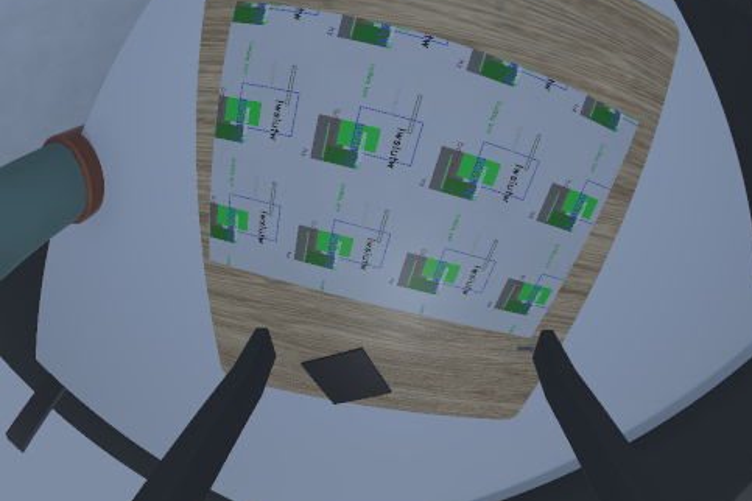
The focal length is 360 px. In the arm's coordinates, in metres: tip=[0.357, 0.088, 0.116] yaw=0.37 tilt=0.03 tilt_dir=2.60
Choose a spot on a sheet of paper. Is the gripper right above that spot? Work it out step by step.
Sheet of paper: pixel (404, 168)
Going straight down, the gripper lands at: (409, 189)
Gap right in the image ≈ -0.003 m
Gap up in the image ≈ 0.015 m
Image right, in the arm's axes = (cos(yaw), sin(yaw)) = (cos(0.37), sin(0.37)) = (0.932, 0.362)
Image up, in the arm's axes = (-sin(yaw), cos(yaw)) = (-0.362, 0.932)
Move = gap right × image right + gap up × image up = -0.003 × (0.932, 0.362) + 0.015 × (-0.362, 0.932) = (-0.008, 0.013) m
Target = tip + move = (0.357, 0.088) + (-0.008, 0.013) = (0.349, 0.101) m
Length of the move = √((-0.008)² + 0.013²) = 0.015 m
Lined up (within 0.02 m)? 0.015 < 0.02, so yes
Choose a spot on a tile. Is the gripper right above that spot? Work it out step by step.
Tile: pixel (347, 377)
Going straight down, the gripper lands at: (409, 189)
Gap right in the image ≈ -0.059 m
Gap up in the image ≈ -0.193 m
Image right, in the arm's axes = (cos(yaw), sin(yaw)) = (cos(0.37), sin(0.37)) = (0.932, 0.362)
Image up, in the arm's axes = (-sin(yaw), cos(yaw)) = (-0.362, 0.932)
Move = gap right × image right + gap up × image up = -0.059 × (0.932, 0.362) + (-0.193) × (-0.362, 0.932) = (0.015, -0.201) m
Target = tip + move = (0.357, 0.088) + (0.015, -0.201) = (0.372, -0.113) m
Length of the move = √(0.015² + (-0.201)²) = 0.202 m
Lined up (within 0.02 m)? 0.202 ≥ 0.02, so no
